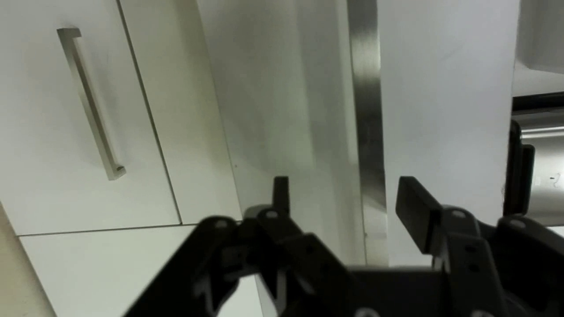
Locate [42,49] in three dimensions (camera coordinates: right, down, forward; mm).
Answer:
(-376, -172, 503)

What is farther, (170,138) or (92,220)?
(92,220)

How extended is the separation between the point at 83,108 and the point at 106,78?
0.060 m

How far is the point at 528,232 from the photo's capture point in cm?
11.0

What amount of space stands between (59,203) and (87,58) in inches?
11.07

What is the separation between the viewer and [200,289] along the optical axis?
3.45 inches

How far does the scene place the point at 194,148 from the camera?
525 mm

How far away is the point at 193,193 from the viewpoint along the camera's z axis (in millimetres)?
553

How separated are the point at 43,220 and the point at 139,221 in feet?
0.650

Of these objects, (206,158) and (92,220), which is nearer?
(206,158)

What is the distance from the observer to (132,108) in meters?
0.517

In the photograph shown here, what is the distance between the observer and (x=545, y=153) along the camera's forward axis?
88.3 centimetres

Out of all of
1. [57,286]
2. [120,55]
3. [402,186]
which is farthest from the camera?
[57,286]

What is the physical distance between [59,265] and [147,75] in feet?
1.463

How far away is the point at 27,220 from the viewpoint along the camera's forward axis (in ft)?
2.043

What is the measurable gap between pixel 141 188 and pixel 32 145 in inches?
7.97

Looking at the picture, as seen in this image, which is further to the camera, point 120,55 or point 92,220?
point 92,220

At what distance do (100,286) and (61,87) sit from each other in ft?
1.302

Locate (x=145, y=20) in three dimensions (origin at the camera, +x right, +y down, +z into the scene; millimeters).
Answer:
(-201, -202, 469)

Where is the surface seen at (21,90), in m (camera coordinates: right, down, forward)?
(-0.429, -0.114, 0.529)

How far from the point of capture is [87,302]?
0.672 metres

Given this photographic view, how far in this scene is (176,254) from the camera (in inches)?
3.93

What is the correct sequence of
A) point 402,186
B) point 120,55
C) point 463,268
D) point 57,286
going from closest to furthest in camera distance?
point 463,268 → point 402,186 → point 120,55 → point 57,286
